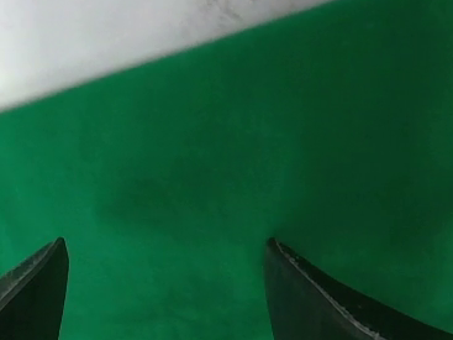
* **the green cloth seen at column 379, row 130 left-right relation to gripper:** right
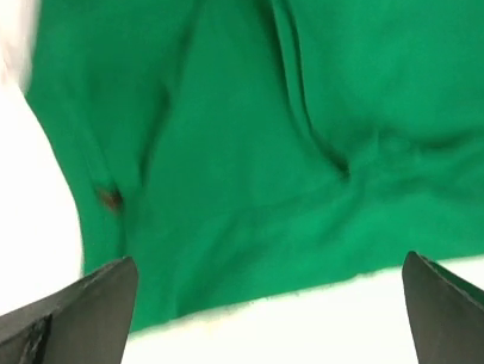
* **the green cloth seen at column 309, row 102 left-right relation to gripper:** right
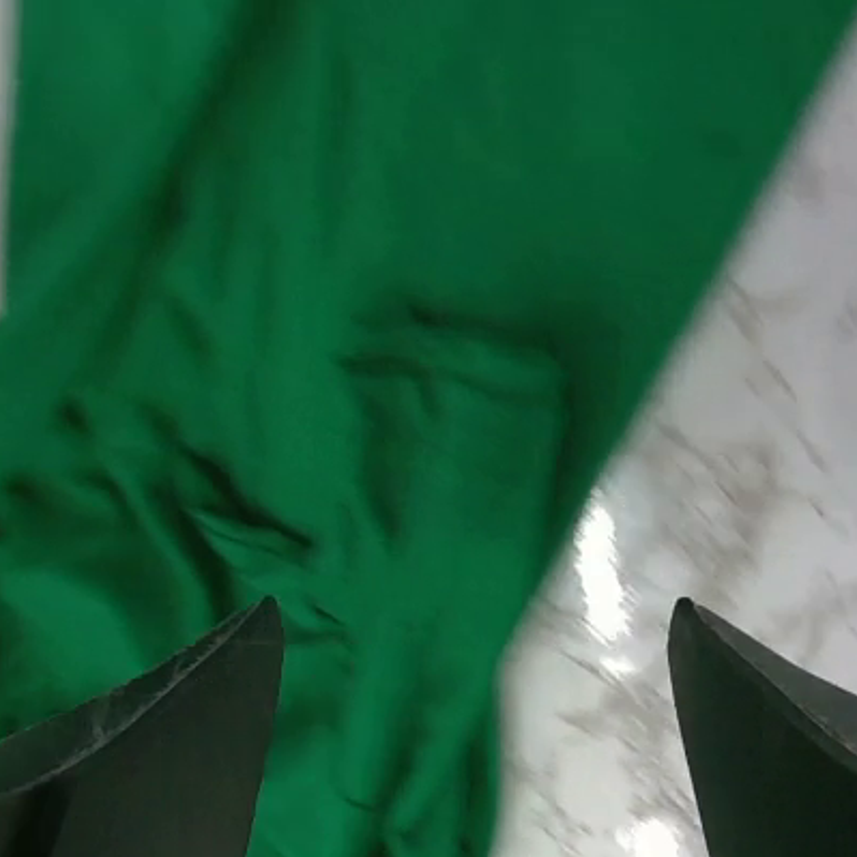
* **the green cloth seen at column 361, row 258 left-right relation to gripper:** left
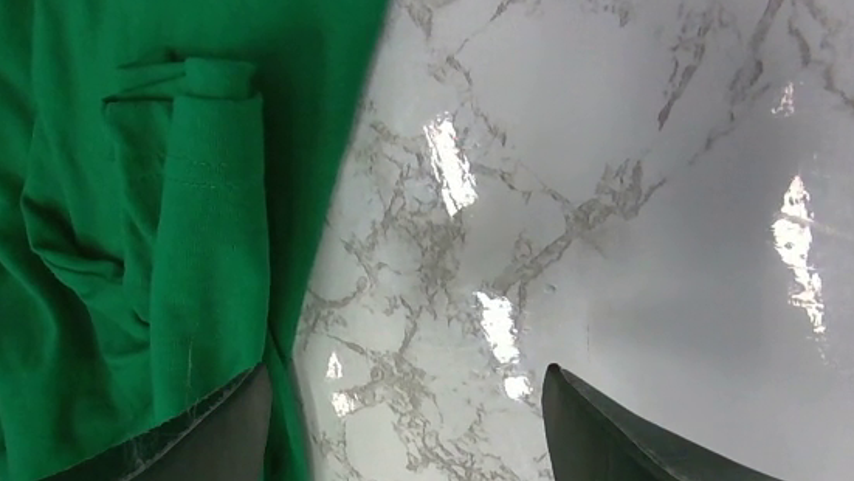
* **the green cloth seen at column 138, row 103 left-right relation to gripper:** left
